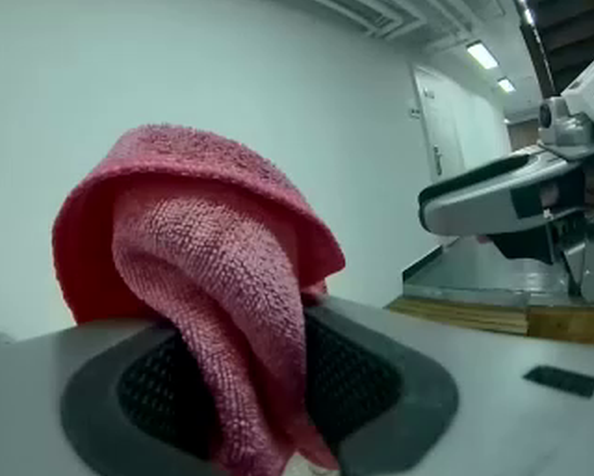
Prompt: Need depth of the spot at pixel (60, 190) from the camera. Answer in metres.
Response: approx. 0.879 metres

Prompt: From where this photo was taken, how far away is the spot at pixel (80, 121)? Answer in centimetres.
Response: approx. 88.5 centimetres

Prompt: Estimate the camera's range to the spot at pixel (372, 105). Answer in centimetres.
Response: approx. 216.6 centimetres

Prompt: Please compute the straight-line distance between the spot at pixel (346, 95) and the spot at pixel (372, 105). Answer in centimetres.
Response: approx. 34.3 centimetres

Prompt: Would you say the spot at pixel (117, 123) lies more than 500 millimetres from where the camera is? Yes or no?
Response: yes

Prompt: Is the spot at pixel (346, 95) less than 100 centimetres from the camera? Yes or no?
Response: no

